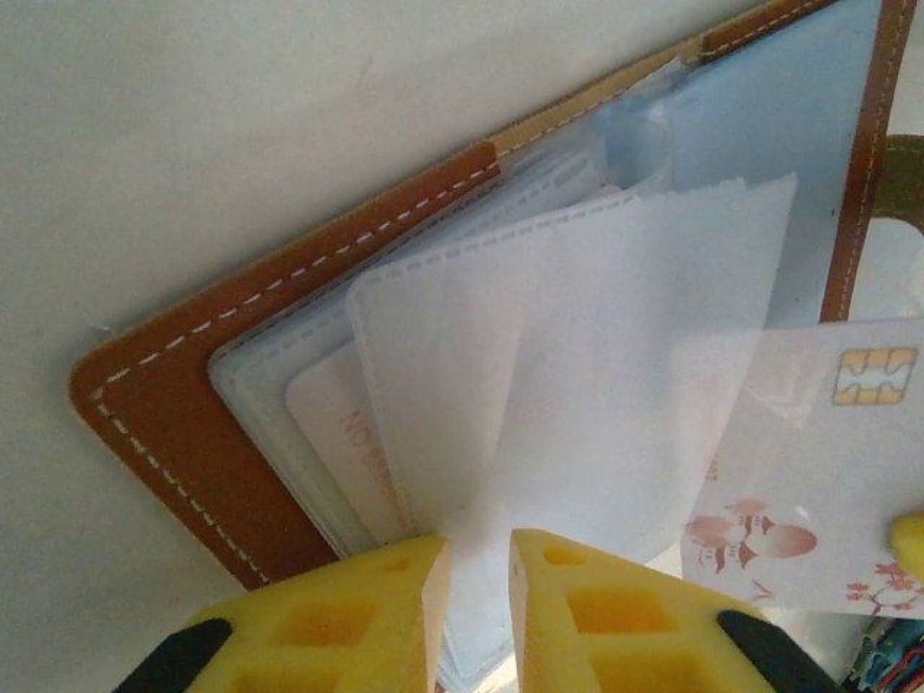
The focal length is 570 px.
Question: How far is it from the fingertips to the white VIP card @ (328, 403)?
Answer: 40 mm

